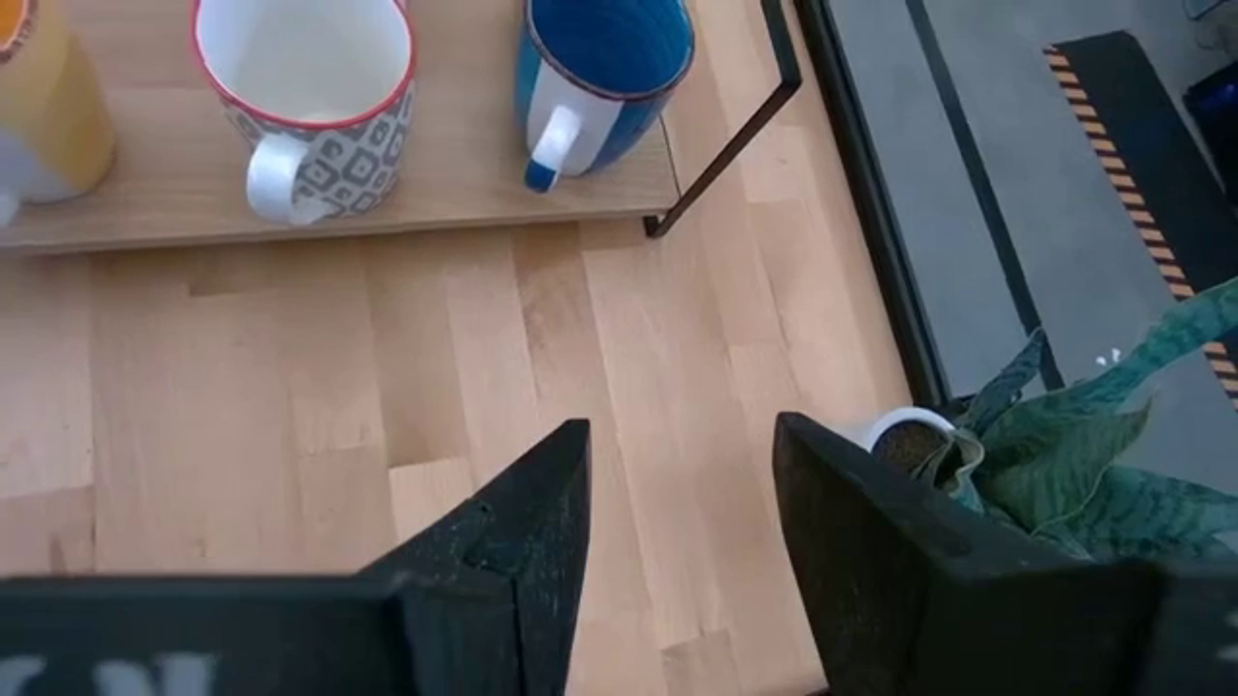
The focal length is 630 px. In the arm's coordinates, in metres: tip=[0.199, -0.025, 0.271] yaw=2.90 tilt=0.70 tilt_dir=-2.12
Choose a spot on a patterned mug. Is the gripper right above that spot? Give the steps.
Patterned mug: pixel (58, 138)
Going straight down, the gripper lands at: (519, 514)
Offset right in the image: about -0.214 m
Offset up in the image: about 0.145 m
Image right, in the arm's axes = (cos(yaw), sin(yaw)) = (cos(2.90), sin(2.90)) = (-0.971, 0.239)
Image up, in the arm's axes = (-sin(yaw), cos(yaw)) = (-0.239, -0.971)
Move = offset right * image right + offset up * image up = -0.214 * (-0.971, 0.239) + 0.145 * (-0.239, -0.971) = (0.173, -0.192) m
Target = tip + move = (0.199, -0.025) + (0.173, -0.192) = (0.372, -0.217) m
Distance to move = sqrt(0.173^2 + (-0.192)^2) = 0.258 m
Lined up (within 0.02 m)? 0.258 >= 0.02, so no
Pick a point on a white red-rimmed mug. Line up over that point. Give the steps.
White red-rimmed mug: pixel (306, 58)
Going straight down, the gripper lands at: (519, 514)
Offset right in the image: about -0.115 m
Offset up in the image: about 0.180 m
Image right, in the arm's axes = (cos(yaw), sin(yaw)) = (cos(2.90), sin(2.90)) = (-0.971, 0.239)
Image up, in the arm's axes = (-sin(yaw), cos(yaw)) = (-0.239, -0.971)
Move = offset right * image right + offset up * image up = -0.115 * (-0.971, 0.239) + 0.180 * (-0.239, -0.971) = (0.069, -0.202) m
Target = tip + move = (0.199, -0.025) + (0.069, -0.202) = (0.268, -0.227) m
Distance to move = sqrt(0.069^2 + (-0.202)^2) = 0.213 m
Lined up to begin with (within 0.02 m)? 0.213 >= 0.02, so no
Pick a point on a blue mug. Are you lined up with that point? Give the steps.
Blue mug: pixel (608, 49)
Going straight down, the gripper lands at: (519, 514)
Offset right in the image: about 0.024 m
Offset up in the image: about 0.245 m
Image right, in the arm's axes = (cos(yaw), sin(yaw)) = (cos(2.90), sin(2.90)) = (-0.971, 0.239)
Image up, in the arm's axes = (-sin(yaw), cos(yaw)) = (-0.239, -0.971)
Move = offset right * image right + offset up * image up = 0.024 * (-0.971, 0.239) + 0.245 * (-0.239, -0.971) = (-0.082, -0.232) m
Target = tip + move = (0.199, -0.025) + (-0.082, -0.232) = (0.117, -0.257) m
Distance to move = sqrt((-0.082)^2 + (-0.232)^2) = 0.246 m
Lined up (within 0.02 m)? 0.246 >= 0.02, so no
